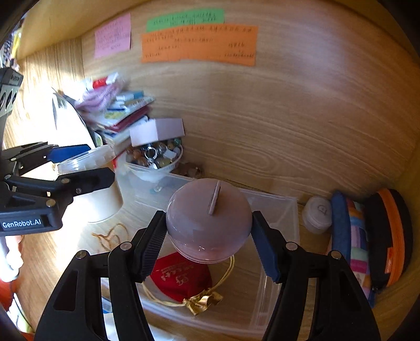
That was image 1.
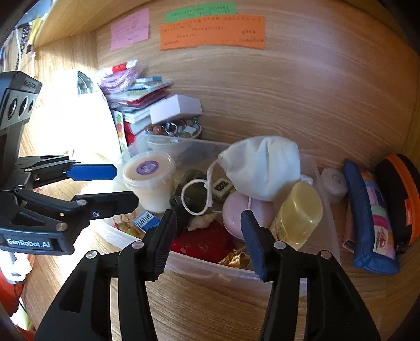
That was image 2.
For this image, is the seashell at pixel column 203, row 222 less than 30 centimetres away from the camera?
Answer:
Yes
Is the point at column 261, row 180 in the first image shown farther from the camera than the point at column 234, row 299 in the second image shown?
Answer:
Yes
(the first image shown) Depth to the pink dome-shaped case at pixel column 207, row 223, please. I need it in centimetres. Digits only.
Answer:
9
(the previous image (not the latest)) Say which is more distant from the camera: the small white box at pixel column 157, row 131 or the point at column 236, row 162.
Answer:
point at column 236, row 162
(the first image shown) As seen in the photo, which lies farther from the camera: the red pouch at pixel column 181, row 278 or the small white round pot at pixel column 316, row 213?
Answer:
small white round pot
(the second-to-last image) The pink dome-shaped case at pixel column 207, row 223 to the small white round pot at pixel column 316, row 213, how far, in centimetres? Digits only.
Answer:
21
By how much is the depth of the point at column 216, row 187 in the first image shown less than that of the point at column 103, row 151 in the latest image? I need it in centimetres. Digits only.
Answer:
19
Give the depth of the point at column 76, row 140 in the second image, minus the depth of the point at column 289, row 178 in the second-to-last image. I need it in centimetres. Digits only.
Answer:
7
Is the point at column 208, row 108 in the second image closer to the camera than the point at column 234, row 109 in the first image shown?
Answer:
No
